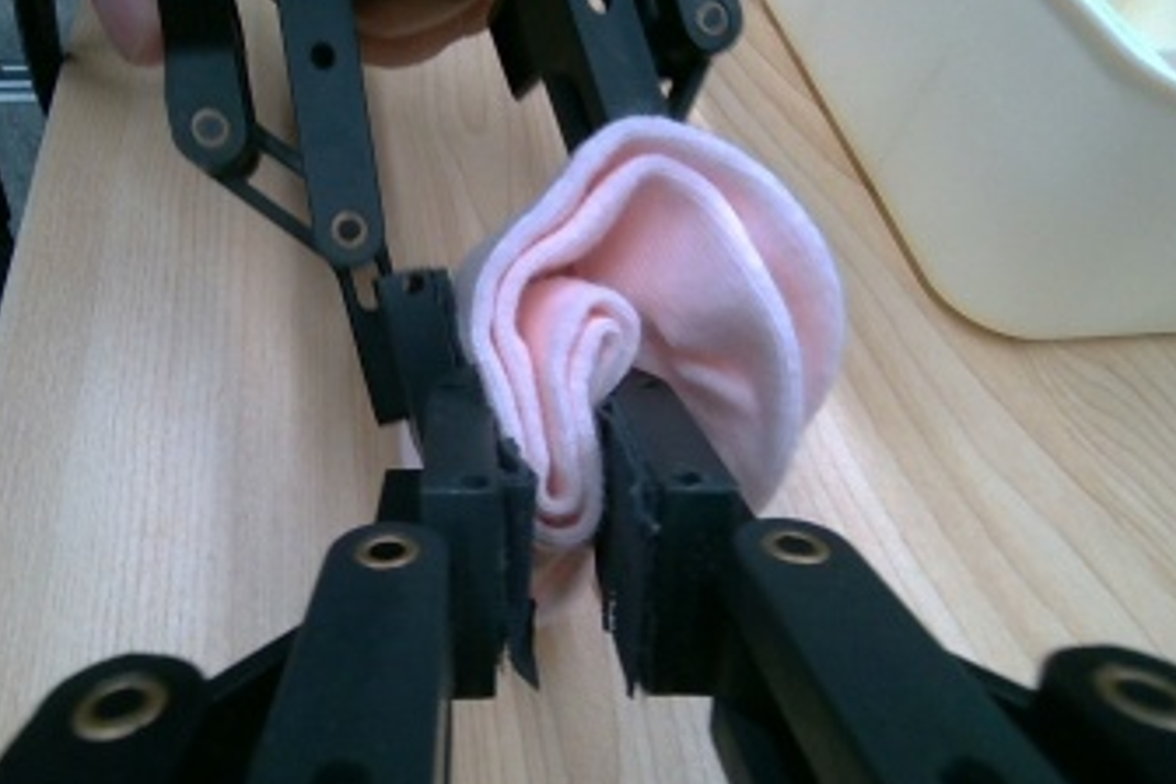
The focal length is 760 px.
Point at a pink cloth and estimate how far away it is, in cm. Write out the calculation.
Position in the image: (656, 274)
Endpoints: (488, 397), (831, 255)
Span in the image = sqrt((831 - 488)**2 + (397 - 255)**2) = 371 px
Actual span ~ 3.7 cm
Distance = focal length * actual span / span in the image = 760 * 3.7 / 371 = 7.6 cm
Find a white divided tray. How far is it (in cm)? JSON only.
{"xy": [1016, 68], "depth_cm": 17.4}
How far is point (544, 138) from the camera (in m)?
0.236
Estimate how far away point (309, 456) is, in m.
0.169
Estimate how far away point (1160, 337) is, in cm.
21.2
